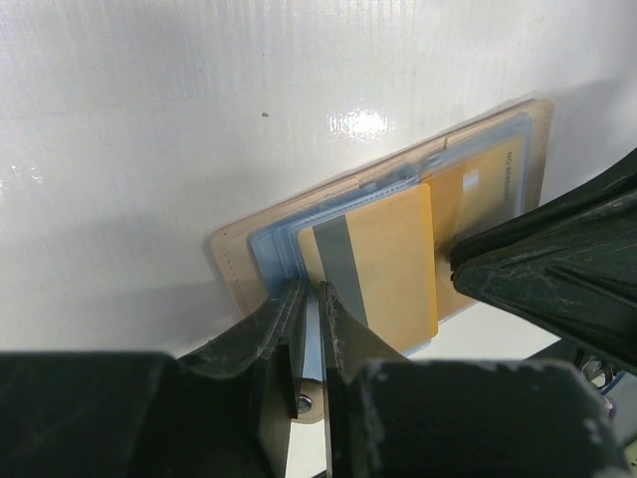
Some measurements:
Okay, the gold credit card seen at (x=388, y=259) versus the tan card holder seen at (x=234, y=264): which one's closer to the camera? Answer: Should be the tan card holder.
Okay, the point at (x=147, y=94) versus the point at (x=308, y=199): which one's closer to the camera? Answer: Should be the point at (x=147, y=94).
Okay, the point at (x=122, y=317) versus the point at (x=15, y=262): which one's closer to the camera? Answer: Should be the point at (x=15, y=262).
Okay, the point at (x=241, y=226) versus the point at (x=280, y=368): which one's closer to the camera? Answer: Should be the point at (x=280, y=368).
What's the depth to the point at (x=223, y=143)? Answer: It's 12.1 cm away.
